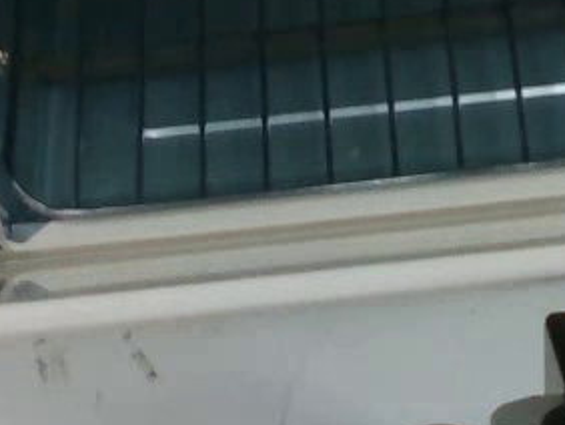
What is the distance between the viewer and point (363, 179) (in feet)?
1.505

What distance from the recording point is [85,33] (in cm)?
50.9

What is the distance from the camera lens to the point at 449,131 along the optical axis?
46.1 centimetres

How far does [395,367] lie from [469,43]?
132 millimetres

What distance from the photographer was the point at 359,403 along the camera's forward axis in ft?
1.501

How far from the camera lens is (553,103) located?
1.499 feet

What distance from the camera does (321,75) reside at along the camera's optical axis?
483 mm

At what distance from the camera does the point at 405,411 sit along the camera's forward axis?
17.83 inches

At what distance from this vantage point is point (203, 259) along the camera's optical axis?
44.8cm

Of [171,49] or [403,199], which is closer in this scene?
[403,199]

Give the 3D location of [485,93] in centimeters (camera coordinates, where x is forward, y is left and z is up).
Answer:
(46.5, -7.9, 4.6)

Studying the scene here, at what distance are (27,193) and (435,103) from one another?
15.6 cm

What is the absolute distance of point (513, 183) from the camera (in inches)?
16.89

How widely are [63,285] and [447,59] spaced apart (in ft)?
0.560

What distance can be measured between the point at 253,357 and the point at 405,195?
3.68 inches

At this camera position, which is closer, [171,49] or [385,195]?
[385,195]

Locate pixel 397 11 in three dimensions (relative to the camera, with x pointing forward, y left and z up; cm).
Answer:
(49.0, -4.6, 8.2)

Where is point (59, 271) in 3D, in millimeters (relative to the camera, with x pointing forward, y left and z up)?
(456, 81, -22)

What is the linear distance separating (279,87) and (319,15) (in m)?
0.037

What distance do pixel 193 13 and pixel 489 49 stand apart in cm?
12.4
